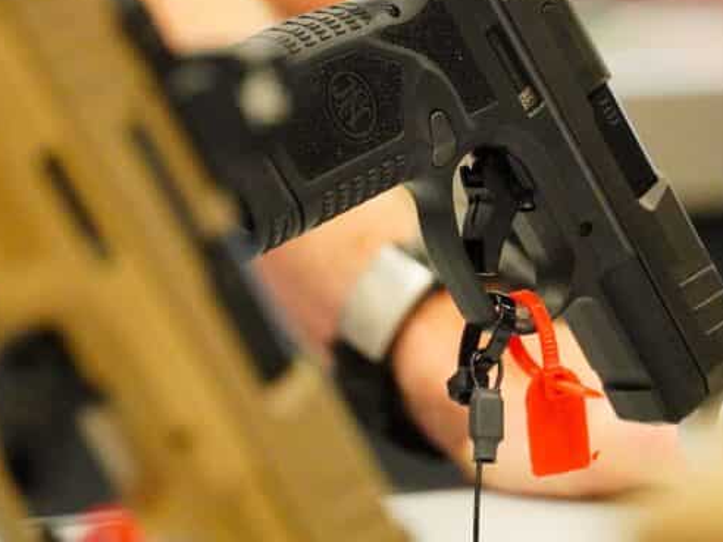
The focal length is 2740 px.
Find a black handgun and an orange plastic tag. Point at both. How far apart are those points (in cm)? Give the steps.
Black handgun: pixel (510, 129), depth ≈ 80.4 cm
Orange plastic tag: pixel (551, 398), depth ≈ 83.8 cm
Offset across the image ≈ 8.3 cm
Depth offset = 83.8 − 80.4 = 3.4 cm
Distance = √(offset across the image² + depth offset²) = √(8.3² + 3.4²) = 9.0 cm
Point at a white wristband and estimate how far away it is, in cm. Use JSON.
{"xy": [382, 301], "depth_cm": 94.6}
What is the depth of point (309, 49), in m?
0.75
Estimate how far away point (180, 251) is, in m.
0.60
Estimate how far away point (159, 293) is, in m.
0.60
